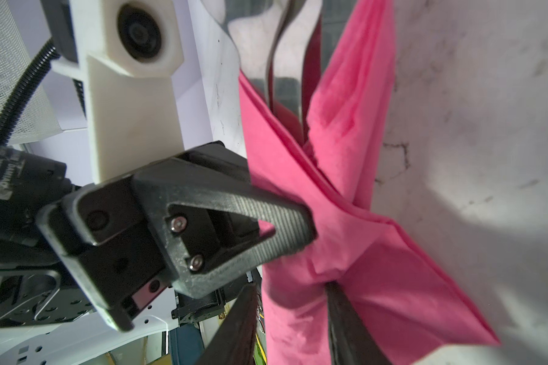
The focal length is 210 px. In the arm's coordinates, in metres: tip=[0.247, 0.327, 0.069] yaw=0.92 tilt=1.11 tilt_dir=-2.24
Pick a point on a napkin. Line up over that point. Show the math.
Napkin: at (348, 237)
Spot straight below the gripper: (295, 289)
Error right in the image ≈ 0.015 m
Error up in the image ≈ 0.037 m
Image right, in the arm's axes = (cos(yaw), sin(yaw)) = (cos(0.92), sin(0.92)) = (0.606, 0.796)
Image up, in the arm's axes = (-sin(yaw), cos(yaw)) = (-0.796, 0.606)
Move = error right × image right + error up × image up = 0.015 × (0.606, 0.796) + 0.037 × (-0.796, 0.606) = (-0.020, 0.034) m
Target = tip + move = (0.247, 0.327) + (-0.020, 0.034) = (0.227, 0.361) m
Length of the move = √((-0.020)² + 0.034²) = 0.039 m
Lined up before the move (within 0.02 m)? 0.039 ≥ 0.02, so no
